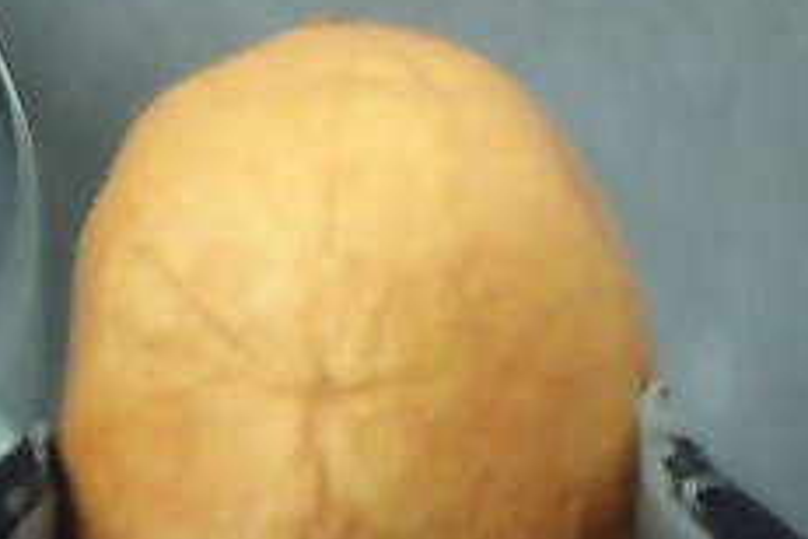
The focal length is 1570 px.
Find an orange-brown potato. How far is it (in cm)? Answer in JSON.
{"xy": [358, 376], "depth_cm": 10.9}
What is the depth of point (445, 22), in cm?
59.2
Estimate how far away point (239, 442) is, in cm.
10.8
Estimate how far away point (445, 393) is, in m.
0.11
